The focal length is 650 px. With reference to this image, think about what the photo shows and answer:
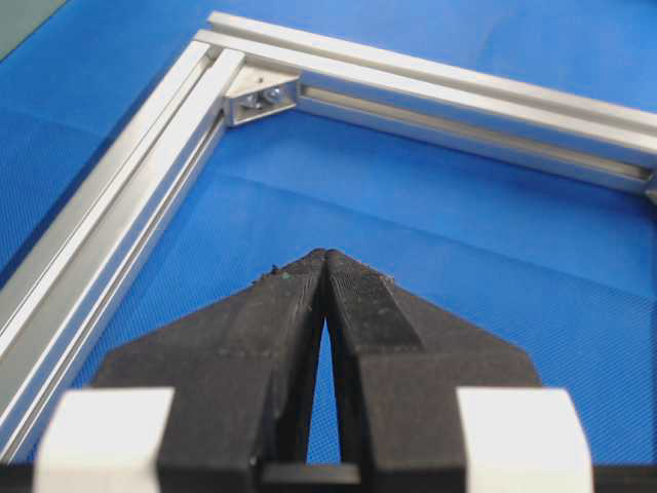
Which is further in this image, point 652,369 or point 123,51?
point 123,51

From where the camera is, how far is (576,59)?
37.3 cm

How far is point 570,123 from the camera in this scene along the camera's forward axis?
11.67 inches

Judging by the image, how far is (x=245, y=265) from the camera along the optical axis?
0.27 m

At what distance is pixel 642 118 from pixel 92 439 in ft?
0.99

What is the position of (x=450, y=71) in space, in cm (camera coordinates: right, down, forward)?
(6.4, -8.2, 31.2)

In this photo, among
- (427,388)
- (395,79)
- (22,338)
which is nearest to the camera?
(427,388)

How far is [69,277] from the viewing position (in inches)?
8.83

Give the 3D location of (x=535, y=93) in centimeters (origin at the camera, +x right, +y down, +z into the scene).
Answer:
(10.2, -6.9, 30.5)

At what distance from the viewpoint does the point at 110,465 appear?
62 millimetres

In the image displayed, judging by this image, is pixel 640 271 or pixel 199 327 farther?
pixel 640 271

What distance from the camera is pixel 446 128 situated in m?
0.31

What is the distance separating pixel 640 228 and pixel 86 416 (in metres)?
0.29

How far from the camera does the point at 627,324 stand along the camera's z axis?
26.2cm

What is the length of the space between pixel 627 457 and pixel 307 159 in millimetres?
178

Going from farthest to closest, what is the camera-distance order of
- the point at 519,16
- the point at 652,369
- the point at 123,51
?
the point at 519,16 > the point at 123,51 > the point at 652,369

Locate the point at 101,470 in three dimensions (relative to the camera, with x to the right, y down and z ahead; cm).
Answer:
(-2.0, 2.2, 6.1)

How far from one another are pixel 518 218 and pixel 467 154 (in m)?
0.04

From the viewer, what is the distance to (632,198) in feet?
1.00

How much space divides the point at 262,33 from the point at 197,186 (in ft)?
0.28

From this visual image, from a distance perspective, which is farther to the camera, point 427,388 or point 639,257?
point 639,257

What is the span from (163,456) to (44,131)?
0.28m

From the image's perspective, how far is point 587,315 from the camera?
0.26 m
